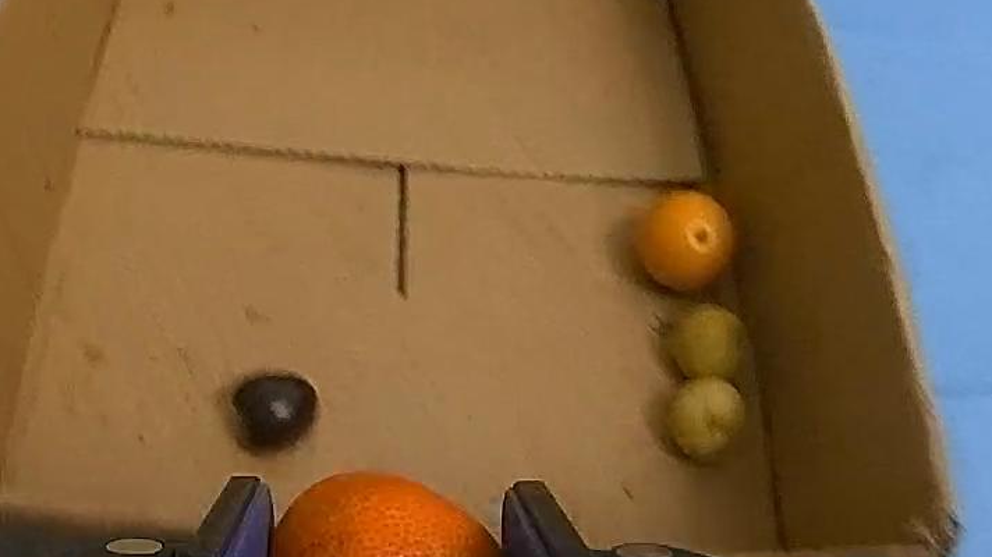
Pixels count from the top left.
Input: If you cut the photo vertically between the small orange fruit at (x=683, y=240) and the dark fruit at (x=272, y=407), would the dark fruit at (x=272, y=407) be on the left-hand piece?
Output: yes
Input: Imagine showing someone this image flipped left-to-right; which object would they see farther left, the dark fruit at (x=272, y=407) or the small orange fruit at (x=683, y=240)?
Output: the small orange fruit
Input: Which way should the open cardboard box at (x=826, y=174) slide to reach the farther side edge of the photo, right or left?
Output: left
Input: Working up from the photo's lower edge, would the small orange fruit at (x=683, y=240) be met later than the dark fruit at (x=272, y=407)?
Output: yes
